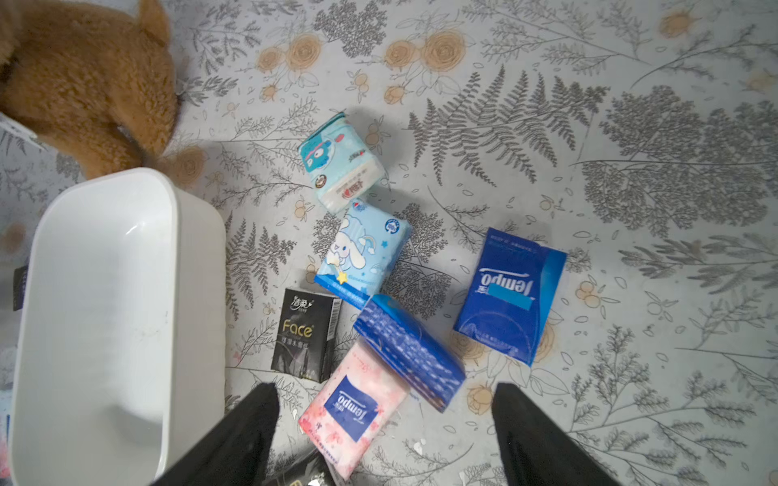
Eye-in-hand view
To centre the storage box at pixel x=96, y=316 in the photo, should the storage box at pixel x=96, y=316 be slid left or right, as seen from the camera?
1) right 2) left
1
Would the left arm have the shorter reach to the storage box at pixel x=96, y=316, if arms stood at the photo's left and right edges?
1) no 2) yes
2
